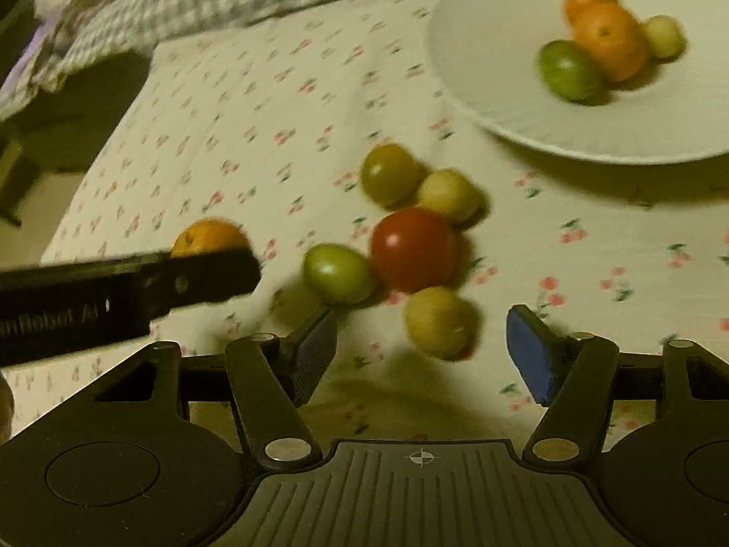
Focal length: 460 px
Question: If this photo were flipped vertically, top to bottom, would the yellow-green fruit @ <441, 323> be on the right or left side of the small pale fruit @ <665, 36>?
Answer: left

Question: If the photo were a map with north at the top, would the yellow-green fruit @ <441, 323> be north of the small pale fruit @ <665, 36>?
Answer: no

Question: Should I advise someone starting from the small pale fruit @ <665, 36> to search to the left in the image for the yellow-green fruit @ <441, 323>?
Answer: yes

